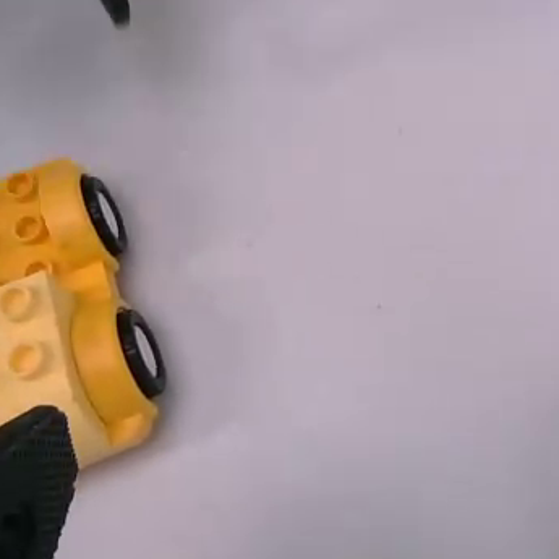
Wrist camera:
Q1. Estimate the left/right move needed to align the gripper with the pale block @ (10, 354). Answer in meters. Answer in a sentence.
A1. The lateral move that lines the hand up with the pale block @ (10, 354) is 0.09 m left.

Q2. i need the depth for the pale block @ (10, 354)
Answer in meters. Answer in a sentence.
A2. The pale block @ (10, 354) lies at roughly 0.15 m from the camera.

